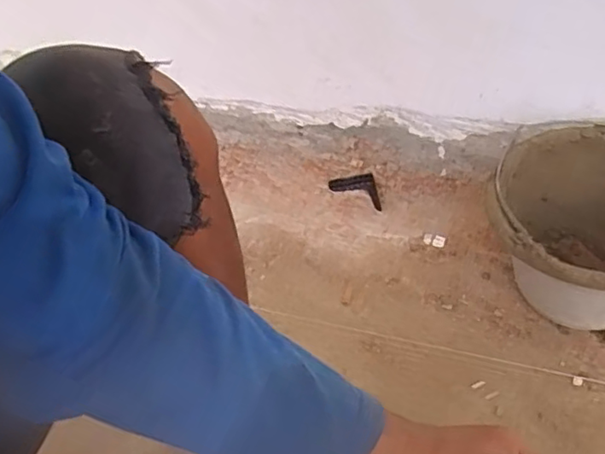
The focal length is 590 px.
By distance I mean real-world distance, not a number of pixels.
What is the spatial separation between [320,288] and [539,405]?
0.35 m

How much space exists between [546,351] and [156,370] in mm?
553

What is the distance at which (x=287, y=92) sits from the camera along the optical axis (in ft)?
3.32

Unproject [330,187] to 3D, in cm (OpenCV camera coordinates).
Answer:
(5.2, -6.9, 102.4)

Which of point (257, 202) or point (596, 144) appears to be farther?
point (257, 202)

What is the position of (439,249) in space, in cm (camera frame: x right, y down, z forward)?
(20.8, 3.4, 86.8)

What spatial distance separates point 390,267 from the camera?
0.86 meters

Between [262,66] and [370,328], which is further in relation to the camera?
[262,66]

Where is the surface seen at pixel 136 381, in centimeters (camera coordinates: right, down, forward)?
(-9.1, 8.6, 33.3)

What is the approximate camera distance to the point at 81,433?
73.2cm

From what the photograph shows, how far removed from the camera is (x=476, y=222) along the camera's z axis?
905 millimetres

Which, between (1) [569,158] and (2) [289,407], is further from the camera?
(1) [569,158]

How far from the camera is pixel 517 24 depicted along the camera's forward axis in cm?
77.6

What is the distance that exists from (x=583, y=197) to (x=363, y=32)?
40.8 centimetres

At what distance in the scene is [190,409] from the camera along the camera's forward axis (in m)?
0.34

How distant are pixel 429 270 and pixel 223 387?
1.831 feet

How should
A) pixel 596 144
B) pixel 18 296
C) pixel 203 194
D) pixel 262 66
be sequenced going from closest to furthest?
pixel 18 296, pixel 203 194, pixel 596 144, pixel 262 66

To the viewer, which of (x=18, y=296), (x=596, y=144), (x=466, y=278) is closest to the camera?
(x=18, y=296)

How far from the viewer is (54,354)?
0.32 metres

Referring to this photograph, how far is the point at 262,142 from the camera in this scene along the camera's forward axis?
113.4 centimetres

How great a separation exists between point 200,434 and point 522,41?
68.4cm

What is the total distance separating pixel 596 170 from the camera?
0.76 metres

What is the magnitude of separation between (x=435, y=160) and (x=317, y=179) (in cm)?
21.0
